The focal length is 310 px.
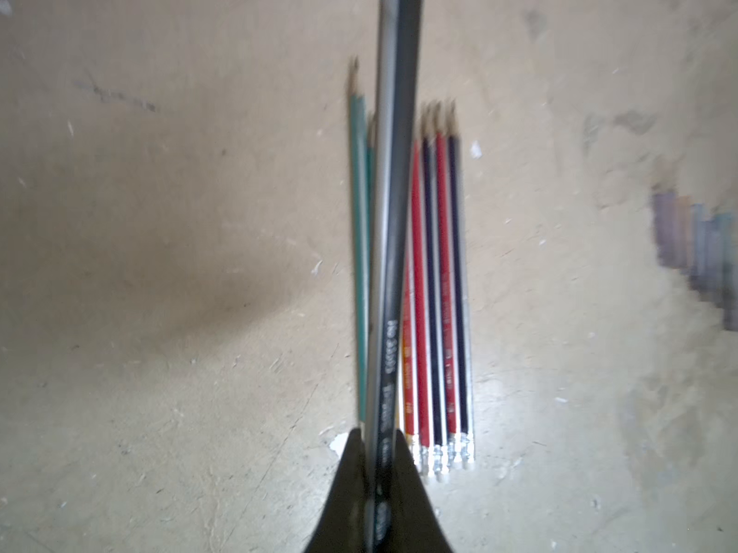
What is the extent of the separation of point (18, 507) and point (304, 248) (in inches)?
5.85

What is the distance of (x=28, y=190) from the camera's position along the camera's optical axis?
0.412 feet

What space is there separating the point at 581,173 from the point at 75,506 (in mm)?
303

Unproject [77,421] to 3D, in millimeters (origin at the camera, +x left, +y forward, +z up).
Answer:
(120, 131, -56)

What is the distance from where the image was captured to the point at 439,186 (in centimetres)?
16.6

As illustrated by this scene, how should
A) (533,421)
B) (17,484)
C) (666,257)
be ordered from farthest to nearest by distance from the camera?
(666,257), (533,421), (17,484)

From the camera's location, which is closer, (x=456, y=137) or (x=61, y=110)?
(x=61, y=110)

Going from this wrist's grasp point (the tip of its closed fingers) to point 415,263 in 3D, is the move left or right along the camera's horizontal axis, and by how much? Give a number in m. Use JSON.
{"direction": "right", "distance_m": 0.022}

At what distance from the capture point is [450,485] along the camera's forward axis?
17.4 cm

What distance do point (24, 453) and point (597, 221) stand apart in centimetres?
30.9

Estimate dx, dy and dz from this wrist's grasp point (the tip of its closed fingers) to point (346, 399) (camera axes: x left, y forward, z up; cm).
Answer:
(1.3, 6.3, -0.9)

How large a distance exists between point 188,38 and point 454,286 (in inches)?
6.54

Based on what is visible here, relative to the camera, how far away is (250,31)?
0.473 ft

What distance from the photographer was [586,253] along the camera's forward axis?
0.640 ft

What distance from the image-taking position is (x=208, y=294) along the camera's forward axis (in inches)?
5.59

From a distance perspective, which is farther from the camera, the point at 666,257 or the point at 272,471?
the point at 666,257

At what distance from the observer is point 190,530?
14.2 centimetres

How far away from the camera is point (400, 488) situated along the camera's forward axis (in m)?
0.071

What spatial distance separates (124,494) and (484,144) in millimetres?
236

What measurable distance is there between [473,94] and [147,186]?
0.558 feet

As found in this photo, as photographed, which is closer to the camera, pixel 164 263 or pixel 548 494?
pixel 164 263

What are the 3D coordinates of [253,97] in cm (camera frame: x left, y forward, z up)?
(5.4, 14.5, 7.8)

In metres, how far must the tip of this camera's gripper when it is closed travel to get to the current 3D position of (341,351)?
0.065

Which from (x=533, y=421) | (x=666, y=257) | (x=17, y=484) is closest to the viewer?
(x=17, y=484)

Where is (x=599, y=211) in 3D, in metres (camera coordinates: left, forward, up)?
(-0.149, 0.197, 0.040)

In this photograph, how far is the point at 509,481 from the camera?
0.605 feet

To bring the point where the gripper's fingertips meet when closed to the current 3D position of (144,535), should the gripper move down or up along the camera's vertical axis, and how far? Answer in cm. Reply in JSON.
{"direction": "down", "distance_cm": 5.6}
